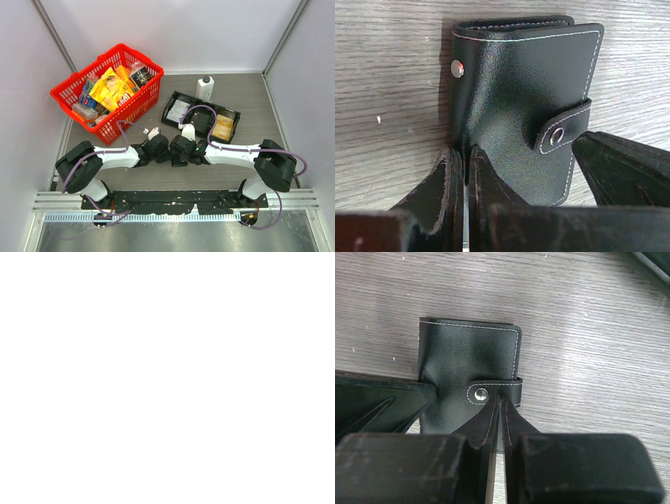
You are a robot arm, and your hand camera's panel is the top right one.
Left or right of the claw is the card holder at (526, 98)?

right

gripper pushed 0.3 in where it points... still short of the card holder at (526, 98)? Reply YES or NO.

YES

